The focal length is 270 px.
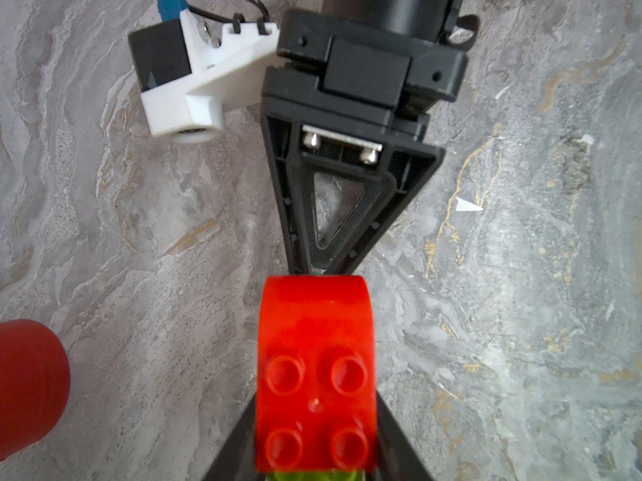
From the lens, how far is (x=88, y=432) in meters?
0.195

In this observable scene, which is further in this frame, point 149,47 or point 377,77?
point 149,47

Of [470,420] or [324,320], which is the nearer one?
[324,320]

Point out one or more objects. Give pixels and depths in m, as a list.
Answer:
- red lego brick (314,374): 0.072 m

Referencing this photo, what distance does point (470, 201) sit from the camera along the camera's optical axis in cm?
19.6

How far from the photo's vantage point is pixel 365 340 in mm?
76

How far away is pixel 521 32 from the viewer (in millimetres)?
206

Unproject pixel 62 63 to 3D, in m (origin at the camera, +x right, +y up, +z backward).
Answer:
(-0.223, 0.143, -0.229)

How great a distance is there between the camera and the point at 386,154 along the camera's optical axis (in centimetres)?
10.7

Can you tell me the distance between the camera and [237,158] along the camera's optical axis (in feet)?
0.689

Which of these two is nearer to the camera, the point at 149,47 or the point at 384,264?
the point at 149,47

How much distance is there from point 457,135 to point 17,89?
367mm

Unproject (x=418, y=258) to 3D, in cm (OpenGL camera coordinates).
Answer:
(6.9, -1.2, -19.4)

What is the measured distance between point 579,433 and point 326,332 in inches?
8.40

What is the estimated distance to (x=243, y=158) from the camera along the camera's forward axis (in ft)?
0.688

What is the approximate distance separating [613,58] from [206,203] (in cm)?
31.2

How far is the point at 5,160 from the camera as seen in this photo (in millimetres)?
224

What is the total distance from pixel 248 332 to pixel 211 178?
0.114 m
